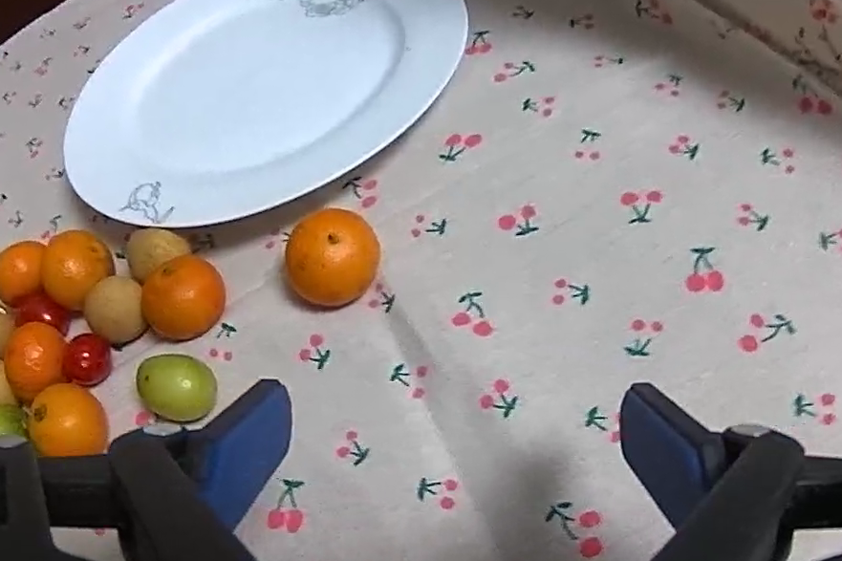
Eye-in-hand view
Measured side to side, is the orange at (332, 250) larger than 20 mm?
Yes
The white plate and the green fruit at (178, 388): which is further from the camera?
white plate
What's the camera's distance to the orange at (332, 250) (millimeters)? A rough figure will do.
234
